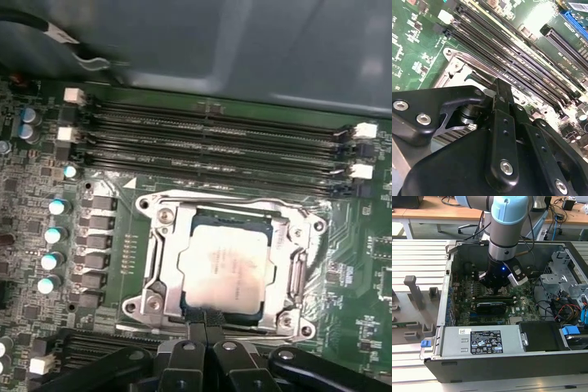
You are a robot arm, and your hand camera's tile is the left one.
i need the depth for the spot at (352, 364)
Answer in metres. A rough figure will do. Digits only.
0.18

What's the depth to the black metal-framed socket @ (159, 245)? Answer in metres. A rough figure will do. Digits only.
0.17

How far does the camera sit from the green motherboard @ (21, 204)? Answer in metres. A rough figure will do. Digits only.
0.18

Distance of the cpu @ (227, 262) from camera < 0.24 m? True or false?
True.

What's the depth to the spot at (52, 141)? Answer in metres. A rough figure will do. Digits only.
0.18

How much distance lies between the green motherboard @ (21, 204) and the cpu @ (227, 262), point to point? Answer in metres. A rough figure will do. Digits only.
0.12

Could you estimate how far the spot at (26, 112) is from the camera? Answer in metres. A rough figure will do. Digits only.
0.17

